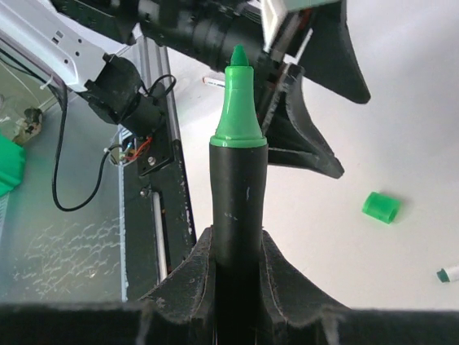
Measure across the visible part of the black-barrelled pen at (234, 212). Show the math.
Real size ≈ 1.4 cm
Edge pixels: (213, 212), (262, 212)
Size in the image = 262 - 213 = 49 px
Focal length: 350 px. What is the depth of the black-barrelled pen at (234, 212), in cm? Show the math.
Depth = focal length · real size / size in the image = 350 · 1.4 / 49 = 10.0 cm
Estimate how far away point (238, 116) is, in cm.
9.3
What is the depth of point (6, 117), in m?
0.806
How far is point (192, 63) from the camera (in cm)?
65.8
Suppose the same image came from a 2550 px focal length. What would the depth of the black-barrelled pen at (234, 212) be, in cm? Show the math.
Depth = focal length · real size / size in the image = 2550 · 1.4 / 49 = 72.9 cm
